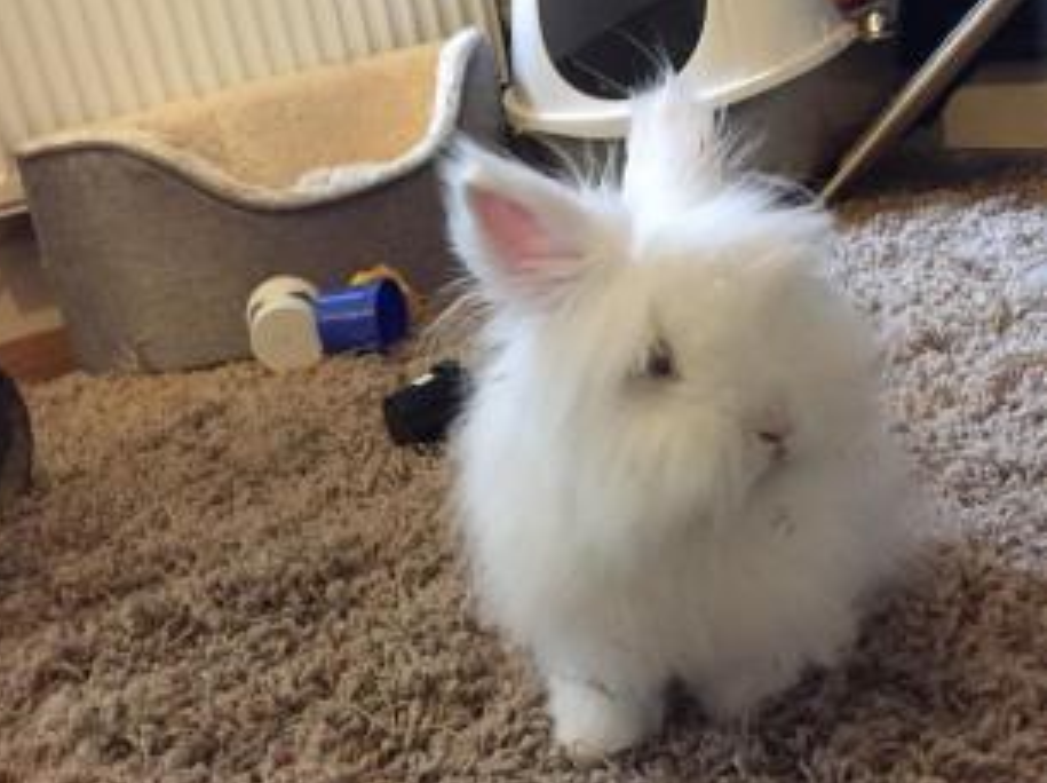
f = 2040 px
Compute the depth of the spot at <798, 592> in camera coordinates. 1.21 m.
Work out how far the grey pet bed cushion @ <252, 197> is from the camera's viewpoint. 1.87 m.
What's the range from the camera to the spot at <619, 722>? 1.25 m.
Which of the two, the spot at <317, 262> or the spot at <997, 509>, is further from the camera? The spot at <317, 262>.
